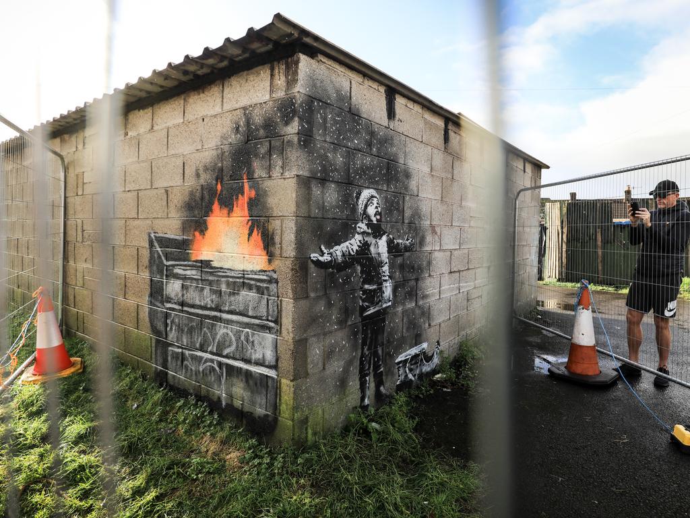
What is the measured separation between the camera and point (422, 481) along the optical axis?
94.0 inches

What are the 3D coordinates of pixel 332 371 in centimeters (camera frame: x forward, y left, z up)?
(281, 10, -87)

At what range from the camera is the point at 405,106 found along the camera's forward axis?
3.54 metres

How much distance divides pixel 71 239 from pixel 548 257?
882 centimetres

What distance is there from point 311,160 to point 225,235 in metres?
0.98

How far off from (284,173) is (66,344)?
4.25m

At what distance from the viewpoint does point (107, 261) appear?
4.23 metres

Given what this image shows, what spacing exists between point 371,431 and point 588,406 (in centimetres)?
216

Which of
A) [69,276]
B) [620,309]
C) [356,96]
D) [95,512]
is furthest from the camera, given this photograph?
[620,309]

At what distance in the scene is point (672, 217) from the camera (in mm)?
3469

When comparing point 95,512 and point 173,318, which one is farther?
point 173,318

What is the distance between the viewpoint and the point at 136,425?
2.95m

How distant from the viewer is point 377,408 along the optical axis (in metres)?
3.25

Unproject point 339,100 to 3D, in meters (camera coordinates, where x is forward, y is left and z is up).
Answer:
(2.80, 0.04, 1.21)

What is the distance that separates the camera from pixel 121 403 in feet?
10.9

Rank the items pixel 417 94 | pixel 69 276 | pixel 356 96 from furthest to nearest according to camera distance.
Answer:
pixel 69 276, pixel 417 94, pixel 356 96

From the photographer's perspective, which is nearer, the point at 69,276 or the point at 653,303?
the point at 653,303

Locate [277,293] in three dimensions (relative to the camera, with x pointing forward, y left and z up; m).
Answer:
(2.61, 0.48, -0.24)

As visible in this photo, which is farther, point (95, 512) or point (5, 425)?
point (5, 425)

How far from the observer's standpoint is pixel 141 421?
3.01 meters

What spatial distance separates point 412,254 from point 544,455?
195 cm

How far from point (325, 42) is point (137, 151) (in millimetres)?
2426

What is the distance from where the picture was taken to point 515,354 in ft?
15.7
